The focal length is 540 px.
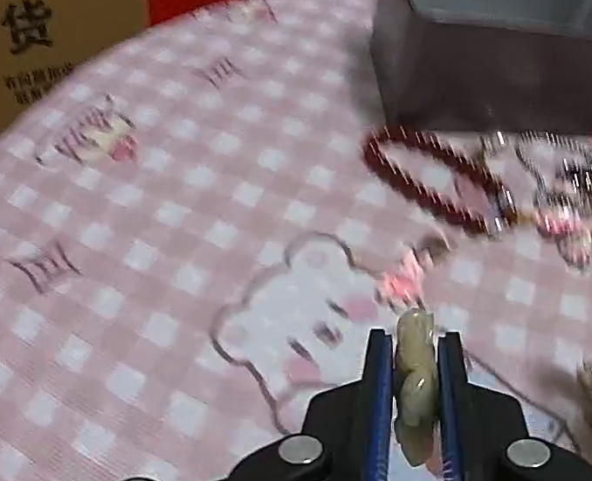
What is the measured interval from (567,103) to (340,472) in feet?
0.788

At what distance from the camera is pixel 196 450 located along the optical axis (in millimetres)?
164

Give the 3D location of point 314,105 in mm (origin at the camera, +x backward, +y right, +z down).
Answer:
(-274, 9, -70)

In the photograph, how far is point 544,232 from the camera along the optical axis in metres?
0.225

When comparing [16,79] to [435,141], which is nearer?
[435,141]

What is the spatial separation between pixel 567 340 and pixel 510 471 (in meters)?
0.140

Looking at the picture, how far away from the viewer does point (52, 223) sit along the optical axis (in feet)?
0.724

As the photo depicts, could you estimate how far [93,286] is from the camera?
0.202 m

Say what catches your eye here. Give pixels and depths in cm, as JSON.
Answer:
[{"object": "pink checked bedsheet", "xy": [80, 287], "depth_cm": 20.1}]

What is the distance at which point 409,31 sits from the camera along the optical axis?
22.4cm

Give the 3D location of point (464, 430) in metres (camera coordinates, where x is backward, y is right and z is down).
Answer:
(-0.084, 0.027, 0.033)

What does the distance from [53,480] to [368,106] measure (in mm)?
227

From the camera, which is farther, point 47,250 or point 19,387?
point 47,250

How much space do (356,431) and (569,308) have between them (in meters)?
0.152

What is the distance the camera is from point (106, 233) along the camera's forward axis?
0.218 m

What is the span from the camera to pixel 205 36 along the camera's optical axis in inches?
12.37

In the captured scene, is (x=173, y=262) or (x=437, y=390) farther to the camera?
(x=173, y=262)

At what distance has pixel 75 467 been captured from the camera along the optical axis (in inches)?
6.18
